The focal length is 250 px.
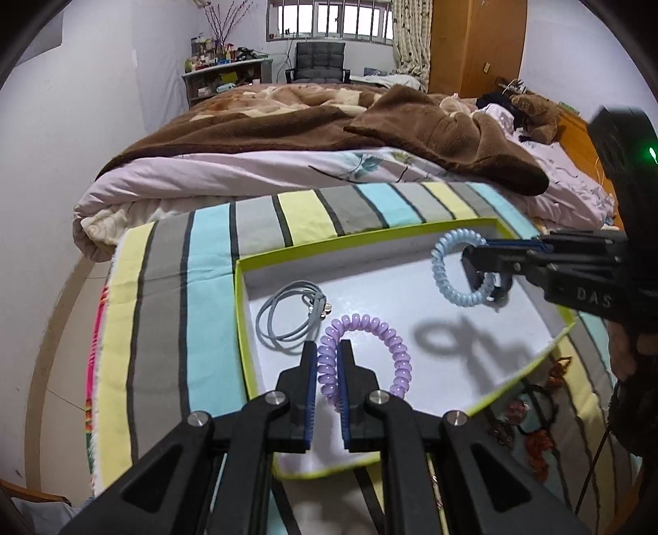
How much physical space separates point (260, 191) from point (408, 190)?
265mm

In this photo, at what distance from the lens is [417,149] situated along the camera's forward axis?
1.549ft

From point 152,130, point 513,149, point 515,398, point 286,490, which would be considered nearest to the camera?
point 286,490

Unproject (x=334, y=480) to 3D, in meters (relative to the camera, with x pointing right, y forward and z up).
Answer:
(0.005, 0.118, -0.119)

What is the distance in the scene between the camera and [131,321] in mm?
175

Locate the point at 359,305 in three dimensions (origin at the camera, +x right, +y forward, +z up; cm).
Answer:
(2.6, 19.5, -1.7)

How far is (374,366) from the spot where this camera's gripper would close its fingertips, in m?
0.053

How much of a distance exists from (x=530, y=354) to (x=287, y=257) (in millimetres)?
233

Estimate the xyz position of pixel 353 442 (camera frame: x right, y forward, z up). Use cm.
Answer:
(0.9, 6.6, -4.9)

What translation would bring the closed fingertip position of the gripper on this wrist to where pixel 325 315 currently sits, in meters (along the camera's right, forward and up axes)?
(0.000, 0.056, 0.011)

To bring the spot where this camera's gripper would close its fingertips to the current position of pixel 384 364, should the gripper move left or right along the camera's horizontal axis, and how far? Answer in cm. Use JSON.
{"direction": "right", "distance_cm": 4.1}

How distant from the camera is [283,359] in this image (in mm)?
166

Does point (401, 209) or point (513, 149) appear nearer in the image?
point (401, 209)

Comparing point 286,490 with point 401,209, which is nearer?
point 286,490

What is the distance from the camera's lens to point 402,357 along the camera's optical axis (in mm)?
119

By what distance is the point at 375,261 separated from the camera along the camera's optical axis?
223 mm

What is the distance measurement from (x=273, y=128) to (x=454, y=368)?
2.045 feet

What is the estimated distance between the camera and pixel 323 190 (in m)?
0.300

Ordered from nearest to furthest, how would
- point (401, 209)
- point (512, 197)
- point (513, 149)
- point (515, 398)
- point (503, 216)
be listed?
point (515, 398), point (401, 209), point (503, 216), point (513, 149), point (512, 197)

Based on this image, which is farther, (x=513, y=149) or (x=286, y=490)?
(x=513, y=149)

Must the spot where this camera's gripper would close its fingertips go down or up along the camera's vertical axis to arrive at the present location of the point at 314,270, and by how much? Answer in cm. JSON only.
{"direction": "up", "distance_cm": 4.5}

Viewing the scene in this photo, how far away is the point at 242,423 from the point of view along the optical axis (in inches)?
2.59

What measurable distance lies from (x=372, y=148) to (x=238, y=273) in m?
0.460

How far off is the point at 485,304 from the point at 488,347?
44 millimetres

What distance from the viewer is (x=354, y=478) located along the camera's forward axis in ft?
0.391

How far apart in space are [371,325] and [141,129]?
1870 millimetres

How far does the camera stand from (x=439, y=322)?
0.187 m
